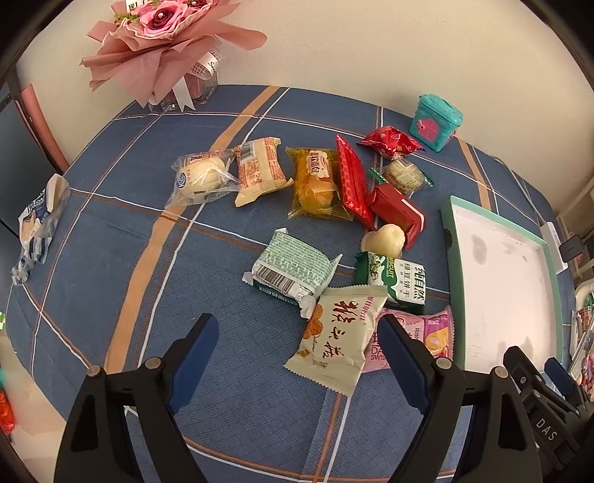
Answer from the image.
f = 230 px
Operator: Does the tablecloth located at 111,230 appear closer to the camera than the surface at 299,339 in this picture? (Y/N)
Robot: N
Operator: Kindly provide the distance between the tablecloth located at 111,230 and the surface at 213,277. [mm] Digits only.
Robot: 174
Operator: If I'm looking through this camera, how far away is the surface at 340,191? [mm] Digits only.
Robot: 224
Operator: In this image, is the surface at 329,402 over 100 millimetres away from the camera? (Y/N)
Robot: Y
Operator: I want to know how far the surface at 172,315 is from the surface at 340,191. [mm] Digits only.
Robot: 210
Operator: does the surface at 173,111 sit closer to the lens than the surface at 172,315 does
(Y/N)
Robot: N
